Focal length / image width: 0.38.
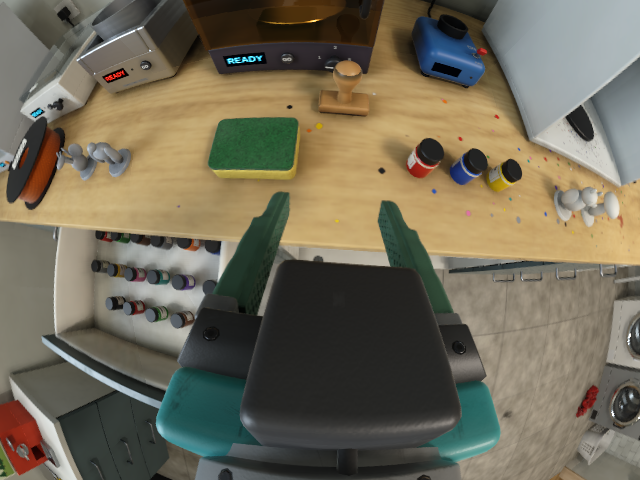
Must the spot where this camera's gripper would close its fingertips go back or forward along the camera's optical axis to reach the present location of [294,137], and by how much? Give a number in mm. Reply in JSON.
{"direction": "forward", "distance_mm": 74}

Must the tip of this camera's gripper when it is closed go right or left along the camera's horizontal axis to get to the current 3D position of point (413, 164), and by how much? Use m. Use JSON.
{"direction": "right", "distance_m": 0.093}

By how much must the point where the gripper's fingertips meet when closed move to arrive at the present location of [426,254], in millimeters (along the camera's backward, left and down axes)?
(56, -41, 30)

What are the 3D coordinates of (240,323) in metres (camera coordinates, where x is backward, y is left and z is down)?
(-0.061, 0.021, 0.022)

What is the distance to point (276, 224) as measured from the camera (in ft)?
0.415

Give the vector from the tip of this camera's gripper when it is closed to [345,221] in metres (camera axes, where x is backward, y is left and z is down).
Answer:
(-0.093, -0.017, 0.003)

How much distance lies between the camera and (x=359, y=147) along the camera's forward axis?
0.274m

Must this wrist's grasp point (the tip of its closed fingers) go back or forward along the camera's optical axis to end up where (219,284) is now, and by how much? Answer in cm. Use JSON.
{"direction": "back", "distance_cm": 8.1}

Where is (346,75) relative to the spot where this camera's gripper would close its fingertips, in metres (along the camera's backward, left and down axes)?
(-0.045, -0.017, -0.145)

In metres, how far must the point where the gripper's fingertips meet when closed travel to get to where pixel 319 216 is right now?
0.095

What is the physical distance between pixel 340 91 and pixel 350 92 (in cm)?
1.2

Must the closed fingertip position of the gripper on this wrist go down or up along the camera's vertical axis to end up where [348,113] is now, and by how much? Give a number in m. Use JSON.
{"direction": "up", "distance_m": 0.133}

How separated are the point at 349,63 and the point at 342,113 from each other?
7.4cm

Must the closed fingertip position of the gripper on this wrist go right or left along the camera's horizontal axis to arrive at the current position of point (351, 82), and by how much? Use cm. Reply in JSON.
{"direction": "right", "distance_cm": 2.3}

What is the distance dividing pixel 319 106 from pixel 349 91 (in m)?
0.042

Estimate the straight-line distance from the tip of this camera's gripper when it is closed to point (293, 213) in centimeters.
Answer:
10.2

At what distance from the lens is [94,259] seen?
434 millimetres

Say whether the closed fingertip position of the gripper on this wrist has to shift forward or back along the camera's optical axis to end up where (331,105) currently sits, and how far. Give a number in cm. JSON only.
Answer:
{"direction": "forward", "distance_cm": 9.8}

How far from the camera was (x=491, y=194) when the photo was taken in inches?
10.53

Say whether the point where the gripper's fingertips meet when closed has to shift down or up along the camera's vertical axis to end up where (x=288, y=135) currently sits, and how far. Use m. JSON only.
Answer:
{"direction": "up", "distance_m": 0.087}
